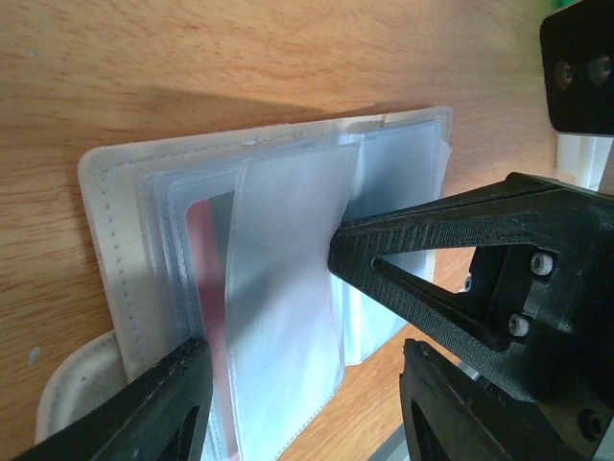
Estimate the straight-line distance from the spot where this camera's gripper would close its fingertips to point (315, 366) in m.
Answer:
0.05

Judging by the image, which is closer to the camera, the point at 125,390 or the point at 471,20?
the point at 125,390

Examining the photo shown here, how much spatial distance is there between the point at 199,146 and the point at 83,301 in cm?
4.3

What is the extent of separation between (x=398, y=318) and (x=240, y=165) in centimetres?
11.9

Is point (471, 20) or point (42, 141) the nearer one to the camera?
point (42, 141)

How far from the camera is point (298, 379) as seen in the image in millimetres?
134

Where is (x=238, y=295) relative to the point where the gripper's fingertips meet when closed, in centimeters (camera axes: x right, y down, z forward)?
(-1.9, -1.5, 0.7)

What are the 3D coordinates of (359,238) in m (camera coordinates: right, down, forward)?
(0.018, 0.004, 0.123)

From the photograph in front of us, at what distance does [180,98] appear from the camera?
0.09m

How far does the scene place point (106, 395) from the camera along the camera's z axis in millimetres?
88

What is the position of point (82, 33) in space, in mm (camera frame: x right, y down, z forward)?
(-41, -36, 69)

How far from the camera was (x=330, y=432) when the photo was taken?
0.18 meters

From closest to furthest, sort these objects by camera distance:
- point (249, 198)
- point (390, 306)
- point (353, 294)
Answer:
point (249, 198)
point (390, 306)
point (353, 294)

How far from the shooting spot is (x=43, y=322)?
0.08 m

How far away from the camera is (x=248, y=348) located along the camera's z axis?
0.362ft

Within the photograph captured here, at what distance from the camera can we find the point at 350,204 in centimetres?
13.1

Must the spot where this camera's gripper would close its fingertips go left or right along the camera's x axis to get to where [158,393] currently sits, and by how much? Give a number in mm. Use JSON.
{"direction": "left", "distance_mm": 27}

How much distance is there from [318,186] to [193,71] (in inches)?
1.88

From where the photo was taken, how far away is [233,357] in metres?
0.11

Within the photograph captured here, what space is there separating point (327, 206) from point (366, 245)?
18mm

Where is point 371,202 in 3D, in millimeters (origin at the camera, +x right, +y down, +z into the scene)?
(25, -9, 140)

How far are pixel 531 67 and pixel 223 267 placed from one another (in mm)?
268

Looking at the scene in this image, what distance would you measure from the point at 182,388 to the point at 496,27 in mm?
227

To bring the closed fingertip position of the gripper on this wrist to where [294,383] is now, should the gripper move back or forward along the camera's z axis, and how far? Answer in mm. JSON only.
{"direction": "forward", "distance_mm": 37}

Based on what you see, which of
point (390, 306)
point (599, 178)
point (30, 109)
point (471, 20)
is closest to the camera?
point (30, 109)

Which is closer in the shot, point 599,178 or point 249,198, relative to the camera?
point 249,198

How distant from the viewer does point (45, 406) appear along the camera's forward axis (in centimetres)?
8.0
